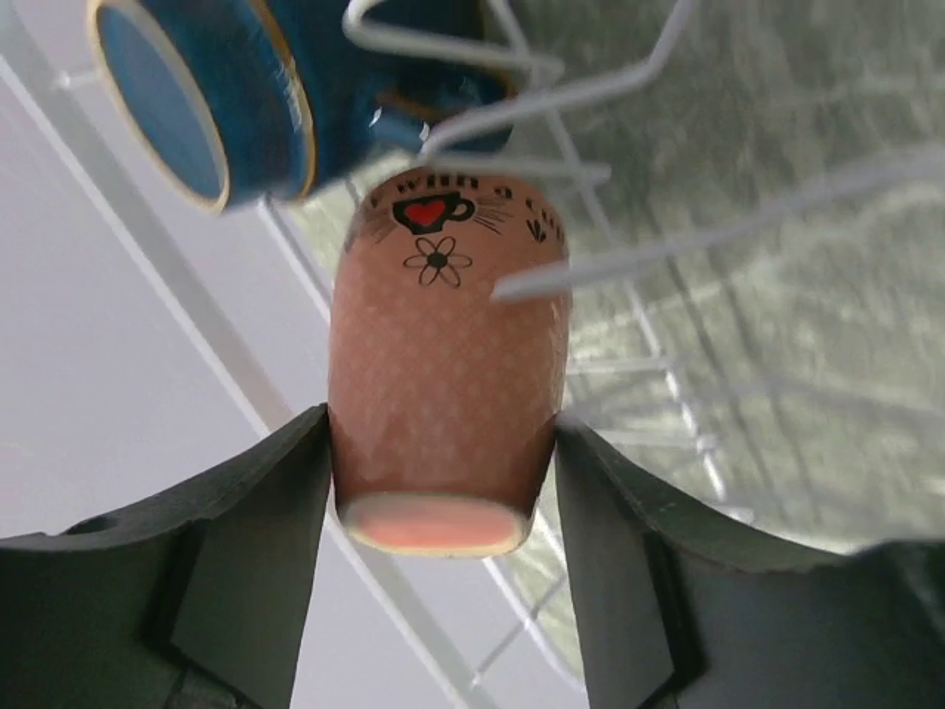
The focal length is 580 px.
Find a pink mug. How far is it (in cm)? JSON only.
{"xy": [451, 377], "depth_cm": 11.9}
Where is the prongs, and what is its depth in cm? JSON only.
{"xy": [458, 49], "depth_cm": 15.0}
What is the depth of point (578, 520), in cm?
12.6
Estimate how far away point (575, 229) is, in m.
0.205
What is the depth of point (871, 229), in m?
0.144
